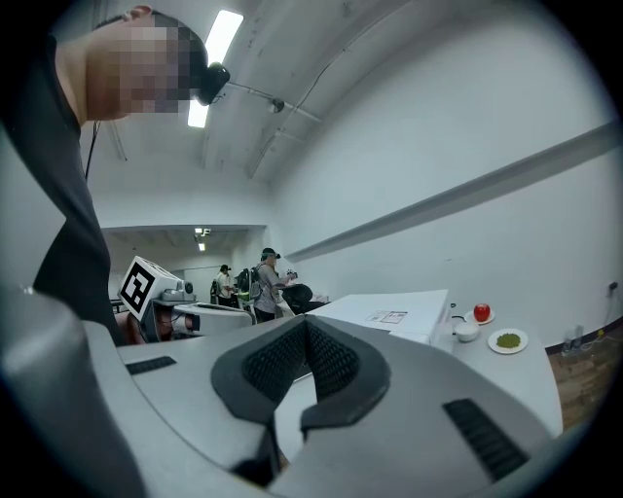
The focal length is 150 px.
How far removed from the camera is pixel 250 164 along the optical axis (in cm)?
257.4

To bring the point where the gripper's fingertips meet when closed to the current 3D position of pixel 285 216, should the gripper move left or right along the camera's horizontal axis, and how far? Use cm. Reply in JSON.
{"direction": "left", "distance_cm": 39.5}

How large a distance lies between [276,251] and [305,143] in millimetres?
1890

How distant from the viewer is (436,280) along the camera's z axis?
967 mm

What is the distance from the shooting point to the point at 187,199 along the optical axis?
197.6 cm

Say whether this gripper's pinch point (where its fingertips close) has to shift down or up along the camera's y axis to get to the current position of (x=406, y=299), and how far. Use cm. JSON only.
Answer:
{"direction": "down", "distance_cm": 12.1}

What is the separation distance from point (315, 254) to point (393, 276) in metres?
1.144

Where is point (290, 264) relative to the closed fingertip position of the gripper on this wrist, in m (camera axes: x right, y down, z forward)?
(-0.337, 0.314, 2.623)

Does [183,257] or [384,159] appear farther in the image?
[183,257]

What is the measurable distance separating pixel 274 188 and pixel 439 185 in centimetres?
262.0

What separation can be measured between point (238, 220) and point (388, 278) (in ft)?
8.091

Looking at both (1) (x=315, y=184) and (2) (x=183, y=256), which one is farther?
(2) (x=183, y=256)

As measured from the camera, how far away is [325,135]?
1.643 m

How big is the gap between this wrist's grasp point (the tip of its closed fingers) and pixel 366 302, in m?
0.475

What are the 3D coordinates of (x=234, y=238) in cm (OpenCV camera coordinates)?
(-240.9, -18.7, 444.2)

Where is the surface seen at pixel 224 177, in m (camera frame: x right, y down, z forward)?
(-1.593, -1.268, 2.413)

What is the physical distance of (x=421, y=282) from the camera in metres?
1.073

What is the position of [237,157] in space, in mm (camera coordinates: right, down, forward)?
(-1326, -1620, 2325)

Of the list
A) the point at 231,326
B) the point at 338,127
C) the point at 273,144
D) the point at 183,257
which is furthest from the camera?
the point at 183,257

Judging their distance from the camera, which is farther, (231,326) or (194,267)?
(194,267)

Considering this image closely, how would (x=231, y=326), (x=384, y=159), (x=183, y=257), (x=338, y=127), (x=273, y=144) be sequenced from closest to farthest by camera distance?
(x=231, y=326)
(x=384, y=159)
(x=338, y=127)
(x=273, y=144)
(x=183, y=257)

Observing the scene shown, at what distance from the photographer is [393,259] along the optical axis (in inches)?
49.87

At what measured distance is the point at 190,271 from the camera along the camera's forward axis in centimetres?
385.7

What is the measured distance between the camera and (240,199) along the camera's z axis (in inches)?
100.52

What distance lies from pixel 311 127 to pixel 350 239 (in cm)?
173.3

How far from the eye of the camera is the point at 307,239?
6.855 ft

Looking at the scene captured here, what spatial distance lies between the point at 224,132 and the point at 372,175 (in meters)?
2.229
